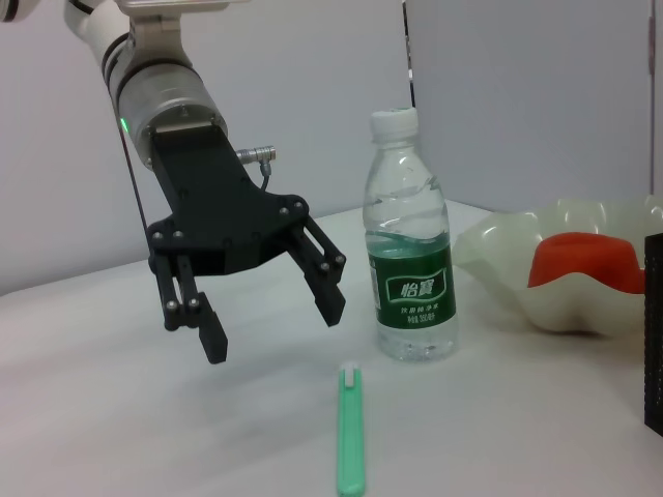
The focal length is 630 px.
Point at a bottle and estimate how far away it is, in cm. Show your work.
Location: (412, 269)
Opposite edges: (395, 110), (419, 361)
Size in the image = sqrt((419 - 395)**2 + (361 - 110)**2) = 252 px
Actual size ~ 17.7 cm
Distance from the camera = focal length * actual size / size in the image = 630 * 17.7 / 252 = 44.2 cm
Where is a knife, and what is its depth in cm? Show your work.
Location: (352, 429)
Opposite edges: (337, 429), (364, 429)
Size in the image = 364 - 337 = 27 px
Actual size ~ 1.6 cm
Distance from the camera = focal length * actual size / size in the image = 630 * 1.6 / 27 = 37.3 cm
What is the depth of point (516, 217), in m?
0.588
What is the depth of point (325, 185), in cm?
89.6
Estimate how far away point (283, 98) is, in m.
0.842
